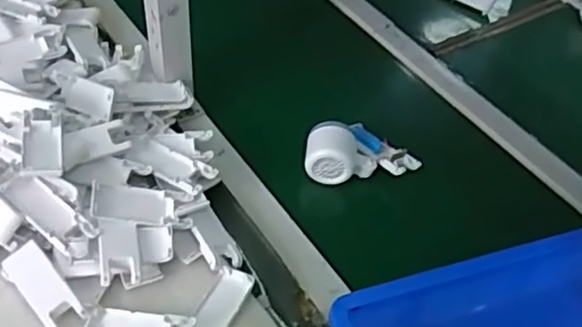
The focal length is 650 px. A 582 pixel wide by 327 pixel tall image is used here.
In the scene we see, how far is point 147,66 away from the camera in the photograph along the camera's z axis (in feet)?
2.68

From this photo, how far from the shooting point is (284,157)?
1.16 meters

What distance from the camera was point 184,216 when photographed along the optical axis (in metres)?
0.67

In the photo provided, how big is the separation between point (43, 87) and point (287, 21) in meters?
0.47

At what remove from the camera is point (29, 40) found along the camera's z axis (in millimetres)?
816

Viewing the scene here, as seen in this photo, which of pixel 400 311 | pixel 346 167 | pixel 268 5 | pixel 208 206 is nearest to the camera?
pixel 400 311

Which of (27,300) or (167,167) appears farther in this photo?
(167,167)

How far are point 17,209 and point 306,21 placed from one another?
61.9 cm

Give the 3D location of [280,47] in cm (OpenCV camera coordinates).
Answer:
(-1.9, -20.0, 112.4)

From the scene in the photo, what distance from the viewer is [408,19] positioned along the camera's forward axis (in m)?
1.16

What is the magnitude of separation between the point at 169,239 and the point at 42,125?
0.18 metres

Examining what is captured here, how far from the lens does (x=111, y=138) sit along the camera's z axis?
70.7 cm

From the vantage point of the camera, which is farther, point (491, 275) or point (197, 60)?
point (197, 60)

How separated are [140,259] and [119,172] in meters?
0.10

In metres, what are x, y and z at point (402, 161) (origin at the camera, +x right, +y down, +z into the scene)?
(0.132, -0.003, 0.779)

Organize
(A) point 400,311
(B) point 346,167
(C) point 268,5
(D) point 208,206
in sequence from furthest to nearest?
(C) point 268,5, (B) point 346,167, (D) point 208,206, (A) point 400,311

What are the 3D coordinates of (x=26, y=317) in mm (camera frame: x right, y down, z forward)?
(-252, 147, 609)

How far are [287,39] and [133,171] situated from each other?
50.8cm

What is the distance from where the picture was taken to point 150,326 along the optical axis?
603 millimetres

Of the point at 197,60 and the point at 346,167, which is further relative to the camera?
the point at 197,60

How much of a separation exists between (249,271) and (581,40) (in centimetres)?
69.6

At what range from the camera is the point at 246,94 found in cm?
114.6

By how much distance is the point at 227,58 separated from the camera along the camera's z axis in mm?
1147
